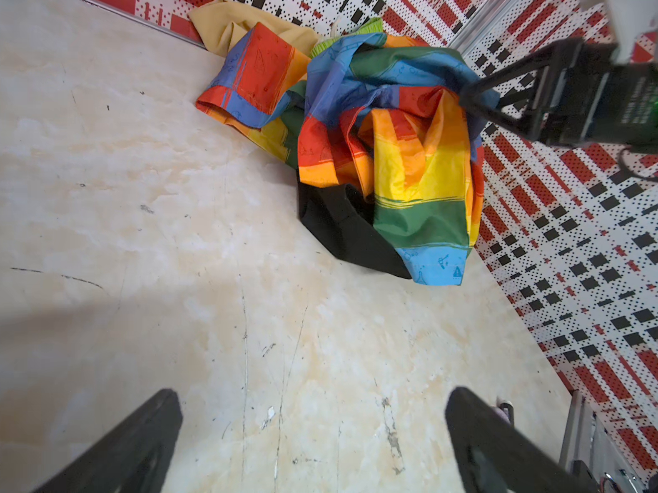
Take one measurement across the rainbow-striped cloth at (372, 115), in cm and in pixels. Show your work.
Physical size ~ 35.2 cm
Edge pixels: (258, 24), (481, 203)
Size in pixels = sqrt((481 - 258)**2 + (203 - 24)**2) = 286 px
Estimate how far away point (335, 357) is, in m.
0.274
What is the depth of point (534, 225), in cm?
61.6
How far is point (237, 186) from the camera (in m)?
0.313
